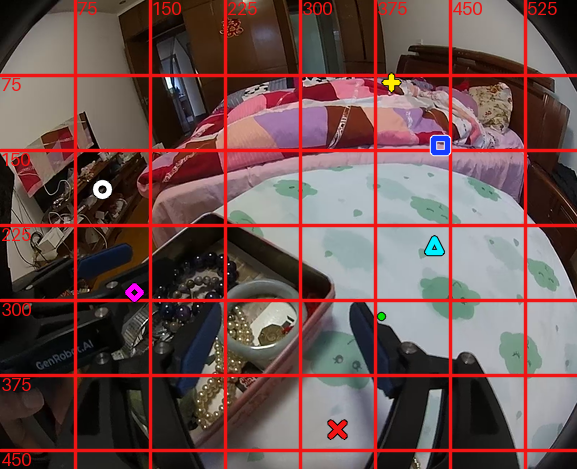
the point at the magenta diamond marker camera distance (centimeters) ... 10
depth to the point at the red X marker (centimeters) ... 10
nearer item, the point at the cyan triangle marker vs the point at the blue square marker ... point at the cyan triangle marker
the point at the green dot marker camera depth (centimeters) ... 16
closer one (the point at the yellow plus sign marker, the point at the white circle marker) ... point at the yellow plus sign marker
